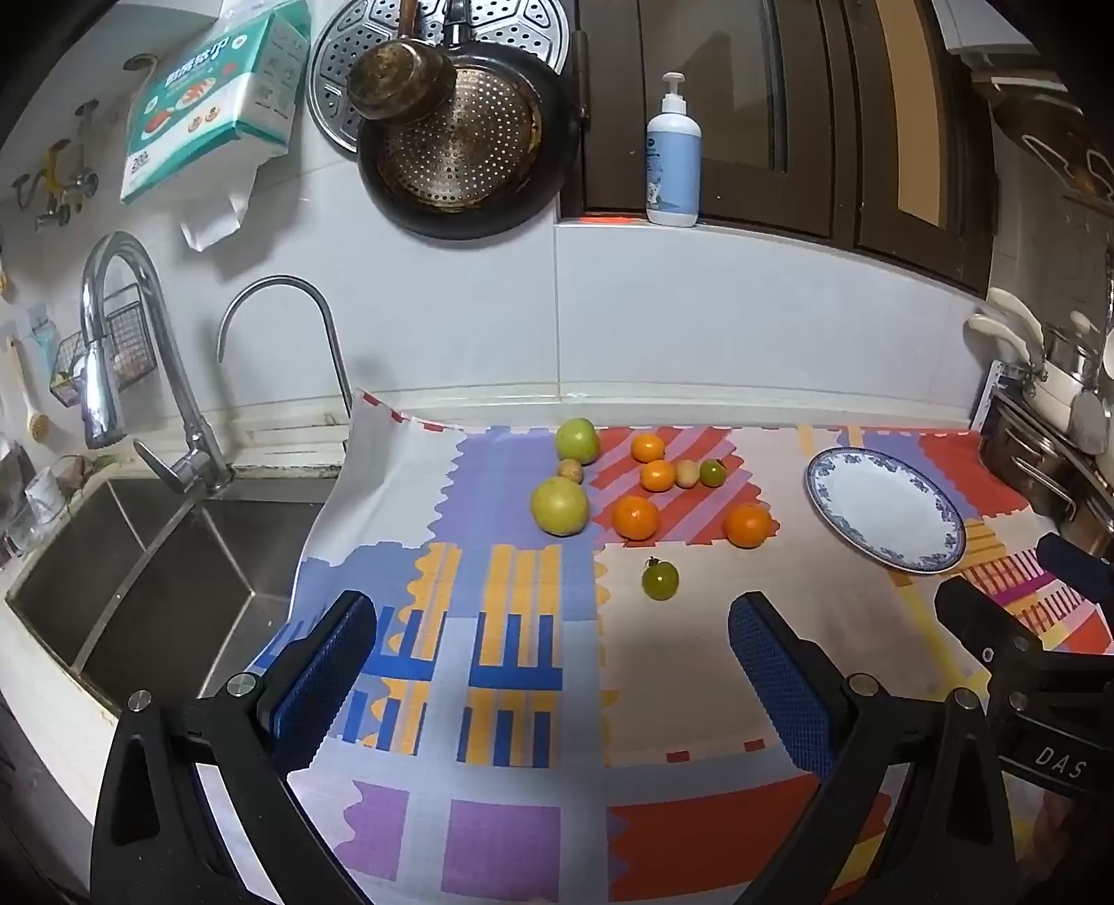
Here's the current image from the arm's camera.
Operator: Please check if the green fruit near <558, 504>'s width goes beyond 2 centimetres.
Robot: Yes.
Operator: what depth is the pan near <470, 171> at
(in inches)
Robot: 12.5 inches.
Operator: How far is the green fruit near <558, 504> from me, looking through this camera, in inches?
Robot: The depth is 13.5 inches.
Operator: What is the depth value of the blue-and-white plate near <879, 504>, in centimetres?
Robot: The blue-and-white plate near <879, 504> sits about 36.9 centimetres away.
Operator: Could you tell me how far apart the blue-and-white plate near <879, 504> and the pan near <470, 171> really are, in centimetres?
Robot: The distance is about 53.9 centimetres.
